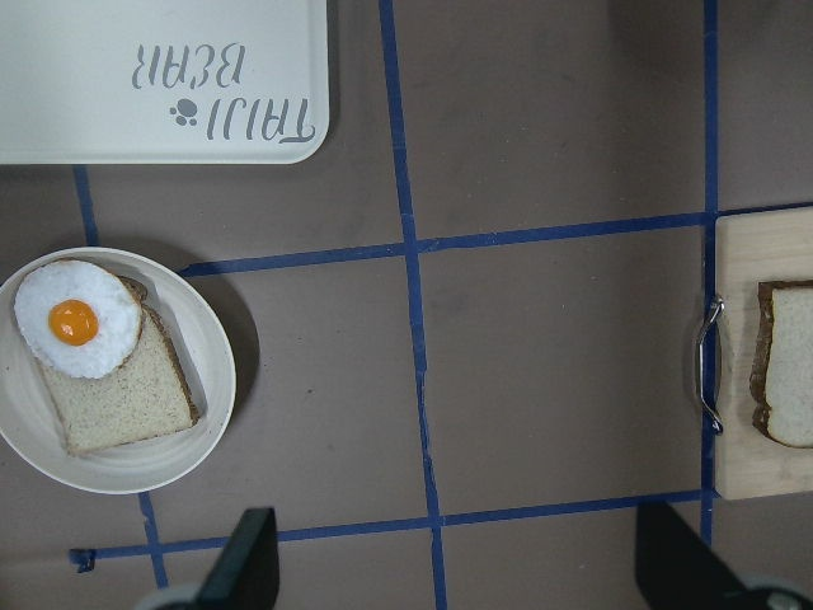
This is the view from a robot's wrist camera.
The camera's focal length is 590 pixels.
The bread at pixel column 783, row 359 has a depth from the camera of 457mm.
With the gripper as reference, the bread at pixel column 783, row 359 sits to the right.
